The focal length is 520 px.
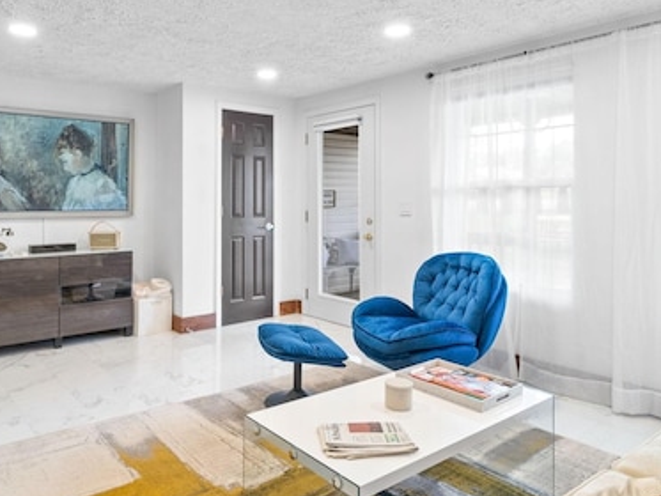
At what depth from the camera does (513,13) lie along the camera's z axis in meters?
3.08

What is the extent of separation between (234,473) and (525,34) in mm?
3200

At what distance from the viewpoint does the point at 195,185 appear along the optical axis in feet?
15.8

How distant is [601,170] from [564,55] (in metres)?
0.80

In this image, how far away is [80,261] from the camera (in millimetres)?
4364

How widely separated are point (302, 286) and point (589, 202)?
3121 mm

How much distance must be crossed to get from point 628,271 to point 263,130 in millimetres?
3522

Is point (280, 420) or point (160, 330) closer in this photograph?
point (280, 420)

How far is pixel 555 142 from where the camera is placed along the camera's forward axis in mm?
3557

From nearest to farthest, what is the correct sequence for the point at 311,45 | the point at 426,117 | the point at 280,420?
the point at 280,420, the point at 311,45, the point at 426,117

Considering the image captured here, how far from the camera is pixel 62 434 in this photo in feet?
8.91

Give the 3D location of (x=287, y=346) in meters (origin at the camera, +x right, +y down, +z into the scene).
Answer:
(-0.25, 0.54, 2.91)

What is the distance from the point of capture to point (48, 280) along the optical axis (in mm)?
4185

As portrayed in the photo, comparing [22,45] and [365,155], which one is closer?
[22,45]

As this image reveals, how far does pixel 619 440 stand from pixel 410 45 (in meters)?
2.74

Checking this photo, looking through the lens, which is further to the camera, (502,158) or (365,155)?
(365,155)

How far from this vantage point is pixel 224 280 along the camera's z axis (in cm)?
517

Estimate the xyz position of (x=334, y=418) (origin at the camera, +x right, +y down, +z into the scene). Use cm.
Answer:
(0, 67, 212)

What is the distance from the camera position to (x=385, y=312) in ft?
12.0

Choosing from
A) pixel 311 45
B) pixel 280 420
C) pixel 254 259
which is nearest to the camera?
pixel 280 420

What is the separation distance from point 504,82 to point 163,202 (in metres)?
3.26

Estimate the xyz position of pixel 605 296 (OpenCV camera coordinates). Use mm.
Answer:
(1699, 292, 3434)

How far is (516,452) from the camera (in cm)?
272
